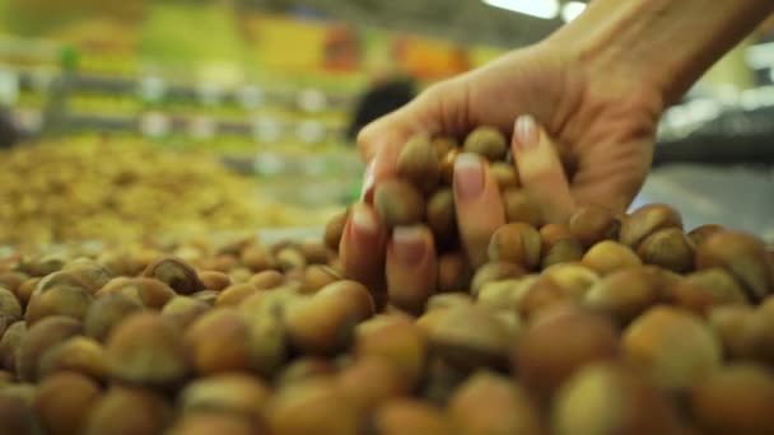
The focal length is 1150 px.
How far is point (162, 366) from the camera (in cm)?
22.7
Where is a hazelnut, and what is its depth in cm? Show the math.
Position in the image: (671, 347)
Edge pixels: (625, 331), (719, 364)
Apparent size = sqrt((719 - 625)^2 + (364 - 331)^2) = 100 px
Actual size ≈ 1.9 cm
Depth = focal length * actual size / apparent size = 1150 * 1.9 / 100 = 21.9 cm
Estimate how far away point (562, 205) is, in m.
0.325
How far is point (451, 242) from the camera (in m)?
0.319
